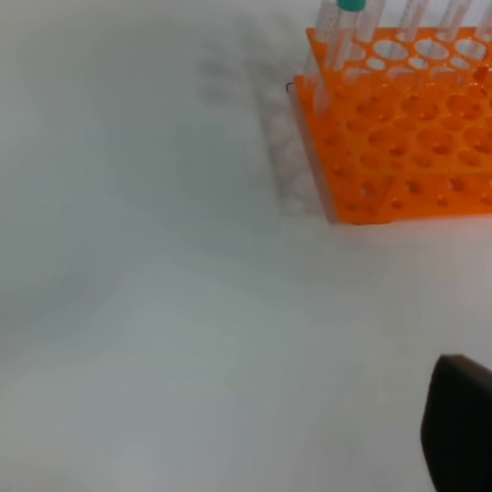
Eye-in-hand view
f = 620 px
If the end effector travels 0.16 m straight along where it's pointed, does it stop short of the rack seen at <415, 134>?
Options: Yes | No
Yes
Relative to the hand, does the rack seen at <415, 134> fall on the left or right?
Options: left | right
right
